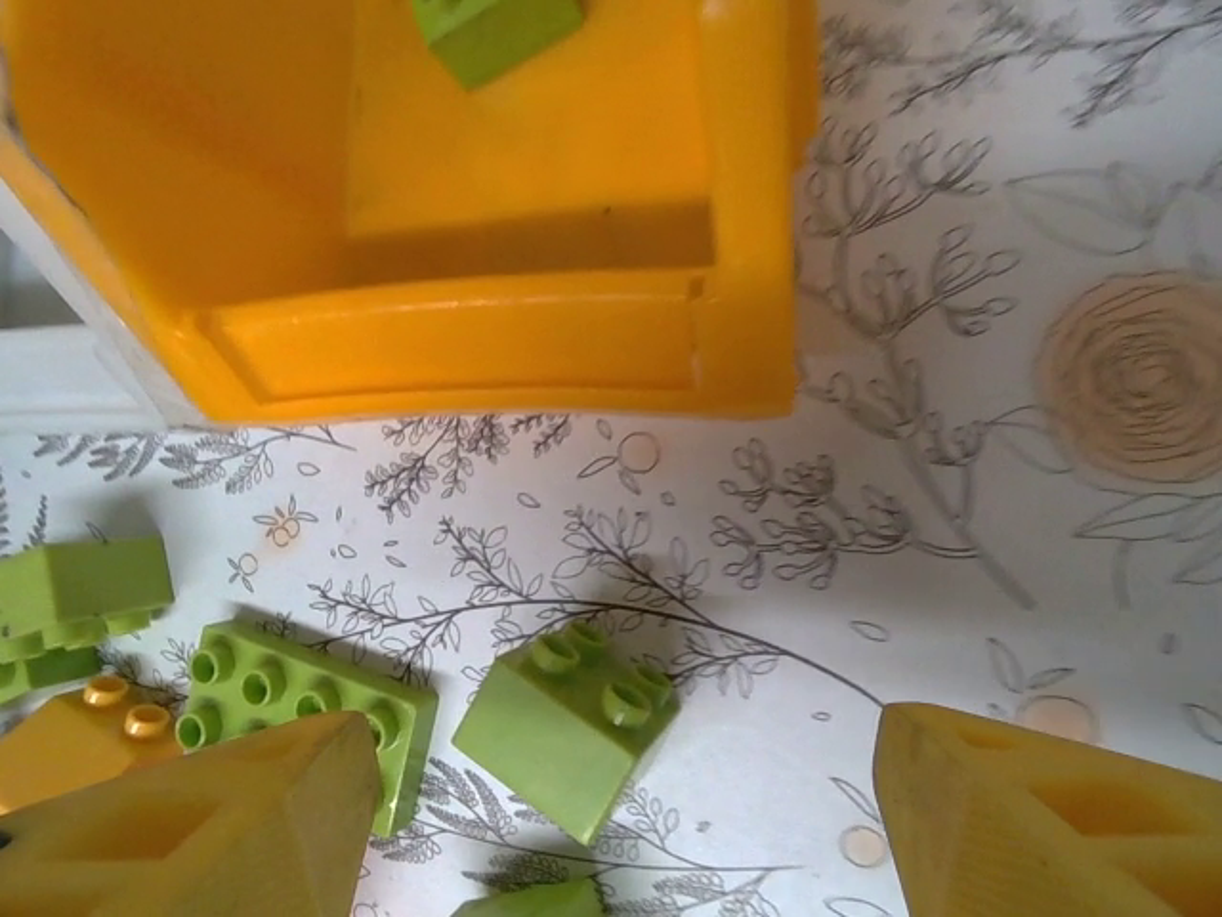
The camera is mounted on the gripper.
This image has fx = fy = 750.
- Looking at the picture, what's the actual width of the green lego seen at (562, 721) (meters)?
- 0.031m
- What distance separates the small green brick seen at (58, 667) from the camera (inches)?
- 7.7in
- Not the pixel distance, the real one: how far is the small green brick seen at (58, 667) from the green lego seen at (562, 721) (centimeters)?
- 15.4cm
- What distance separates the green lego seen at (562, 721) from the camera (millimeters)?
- 131mm
